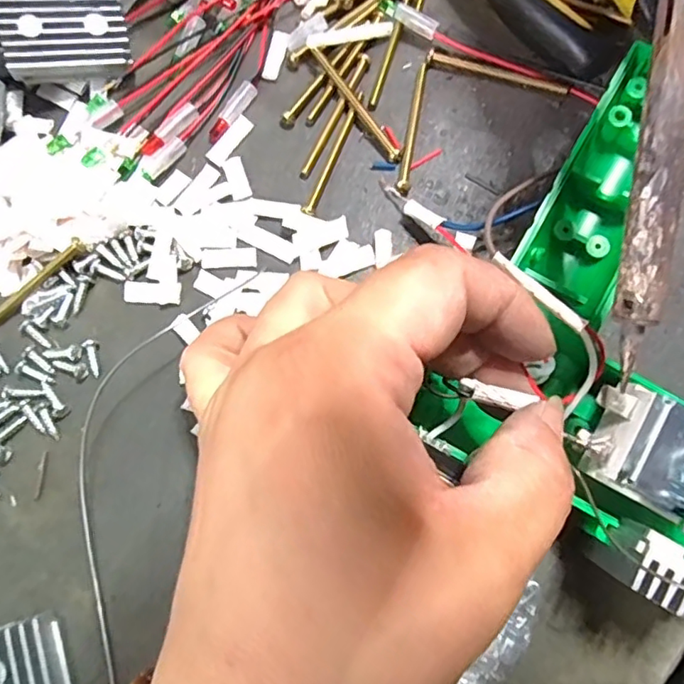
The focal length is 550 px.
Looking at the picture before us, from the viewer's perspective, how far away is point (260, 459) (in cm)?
10.7

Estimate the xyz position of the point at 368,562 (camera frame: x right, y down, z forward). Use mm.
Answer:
(5, 40, 101)

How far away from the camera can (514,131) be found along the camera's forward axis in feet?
0.697

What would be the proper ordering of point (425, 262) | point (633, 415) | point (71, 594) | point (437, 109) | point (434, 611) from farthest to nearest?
point (437, 109)
point (71, 594)
point (633, 415)
point (425, 262)
point (434, 611)

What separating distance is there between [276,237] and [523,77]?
11.6 centimetres

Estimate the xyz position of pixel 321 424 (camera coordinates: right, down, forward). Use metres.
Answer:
(-0.004, 0.015, 0.103)

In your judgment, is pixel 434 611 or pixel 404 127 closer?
pixel 434 611

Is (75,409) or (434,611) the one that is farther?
(75,409)

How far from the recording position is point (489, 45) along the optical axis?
0.222 metres

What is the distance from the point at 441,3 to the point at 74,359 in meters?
0.207

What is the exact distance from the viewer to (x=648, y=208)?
136mm

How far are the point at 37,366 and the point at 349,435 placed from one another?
150 millimetres

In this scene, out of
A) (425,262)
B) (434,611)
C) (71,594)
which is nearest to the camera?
(434,611)

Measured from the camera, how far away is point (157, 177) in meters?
0.214

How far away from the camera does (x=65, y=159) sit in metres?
0.213

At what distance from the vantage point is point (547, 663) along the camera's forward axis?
0.177 meters

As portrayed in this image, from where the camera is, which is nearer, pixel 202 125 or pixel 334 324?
pixel 334 324

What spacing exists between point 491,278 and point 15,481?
0.176 meters

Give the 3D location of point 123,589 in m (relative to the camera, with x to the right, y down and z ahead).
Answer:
(-0.072, 0.082, 0.187)

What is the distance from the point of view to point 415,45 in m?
0.226

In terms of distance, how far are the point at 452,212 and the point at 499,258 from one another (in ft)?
0.149

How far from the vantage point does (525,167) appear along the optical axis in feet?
0.683

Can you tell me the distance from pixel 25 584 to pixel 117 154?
0.517 ft
